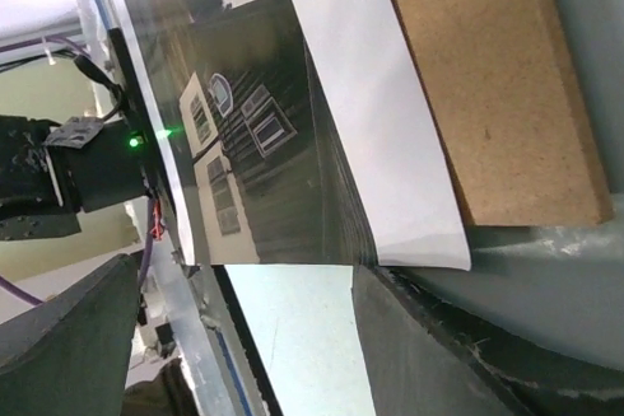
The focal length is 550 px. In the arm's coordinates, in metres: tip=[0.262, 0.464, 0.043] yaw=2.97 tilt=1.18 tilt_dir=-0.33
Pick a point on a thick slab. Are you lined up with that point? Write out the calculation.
Thick slab: pixel (482, 54)
Where the gripper would land if lowered straight down: (328, 233)
Error right in the image ≈ 0.035 m
Error up in the image ≈ 0.073 m
Image right, in the arm's axes = (cos(yaw), sin(yaw)) = (cos(2.97), sin(2.97)) = (-0.985, 0.171)
Image up, in the arm's axes = (-sin(yaw), cos(yaw)) = (-0.171, -0.985)
Move = error right × image right + error up × image up = 0.035 × (-0.985, 0.171) + 0.073 × (-0.171, -0.985) = (-0.047, -0.066) m
Goal = tip + move = (0.262, 0.464) + (-0.047, -0.066) = (0.215, 0.398) m
Length of the move = √((-0.047)² + (-0.066)²) = 0.081 m
Lined up (within 0.02 m)? 0.081 ≥ 0.02, so no
